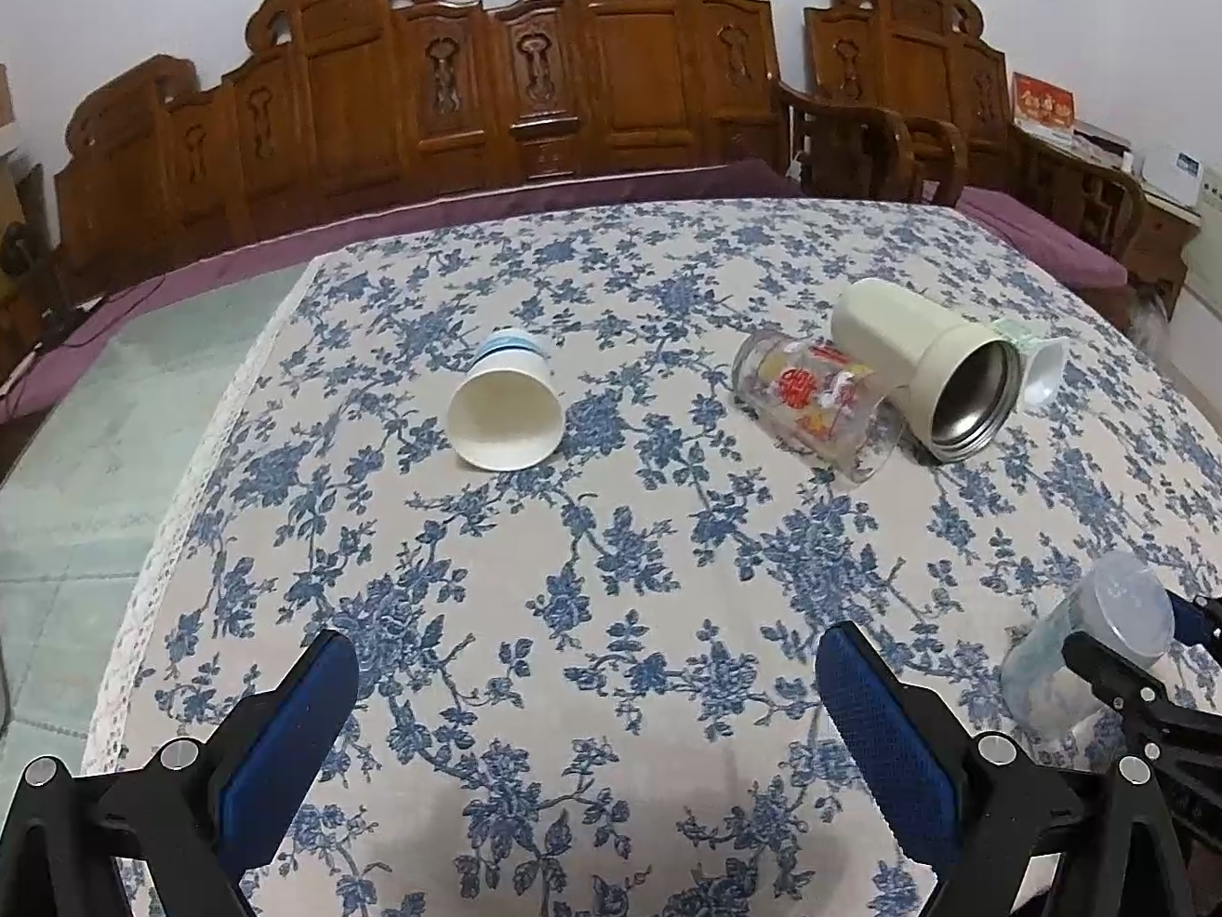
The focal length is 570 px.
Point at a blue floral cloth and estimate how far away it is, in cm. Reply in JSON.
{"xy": [591, 809], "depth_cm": 20.3}
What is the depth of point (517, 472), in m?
0.348
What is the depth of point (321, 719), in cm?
9.2
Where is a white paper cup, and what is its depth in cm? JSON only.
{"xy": [504, 423], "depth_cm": 33.7}
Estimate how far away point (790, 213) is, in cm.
67.2
